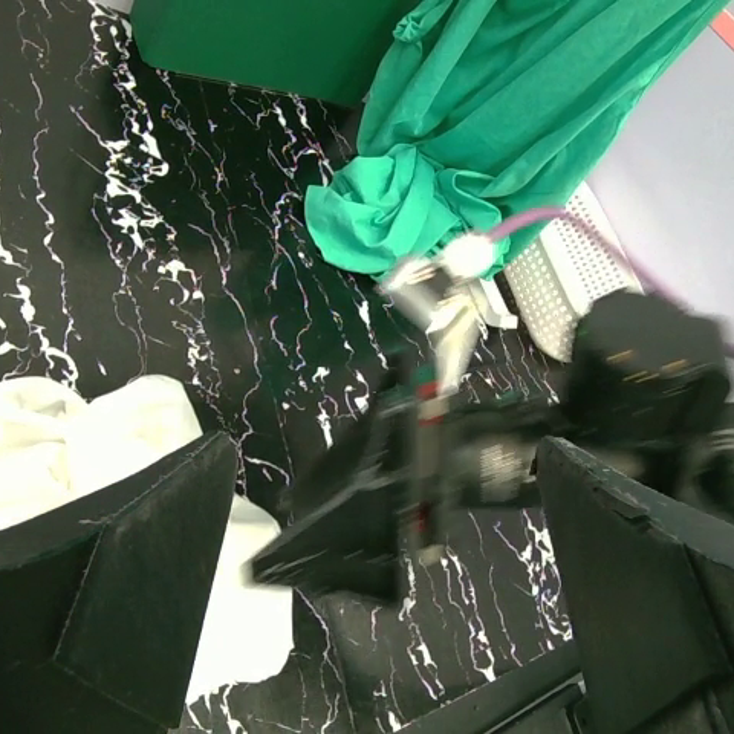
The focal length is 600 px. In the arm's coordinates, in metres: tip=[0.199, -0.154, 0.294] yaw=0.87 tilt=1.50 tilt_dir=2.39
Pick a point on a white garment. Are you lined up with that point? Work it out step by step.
White garment: at (5, 451)
Going straight down, the gripper lands at: (102, 639)
Gap right in the image ≈ -0.083 m
Gap up in the image ≈ 0.079 m
Image right, in the arm's axes = (cos(yaw), sin(yaw)) = (cos(0.87), sin(0.87)) = (0.645, 0.764)
Image up, in the arm's axes = (-sin(yaw), cos(yaw)) = (-0.764, 0.645)
Move = gap right * image right + gap up * image up = -0.083 * (0.645, 0.764) + 0.079 * (-0.764, 0.645) = (-0.114, -0.012) m
Target = tip + move = (0.199, -0.154) + (-0.114, -0.012) = (0.085, -0.166) m
Distance to move = sqrt((-0.114)^2 + (-0.012)^2) = 0.115 m
Lined up (within 0.02 m)? 0.115 >= 0.02, so no
